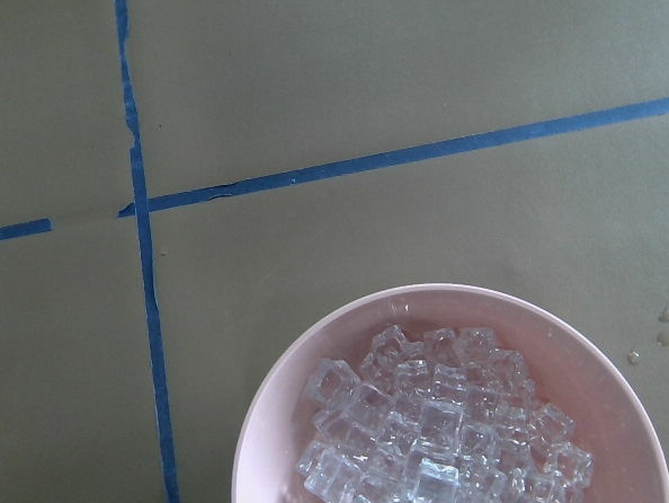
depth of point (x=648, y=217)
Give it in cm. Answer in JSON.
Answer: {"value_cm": 34.2}
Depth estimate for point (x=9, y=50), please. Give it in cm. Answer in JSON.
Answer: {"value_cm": 40.9}
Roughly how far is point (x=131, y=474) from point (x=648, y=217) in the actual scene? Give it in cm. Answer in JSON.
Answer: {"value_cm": 38.9}
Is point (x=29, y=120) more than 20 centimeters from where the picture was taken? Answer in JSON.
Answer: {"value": true}
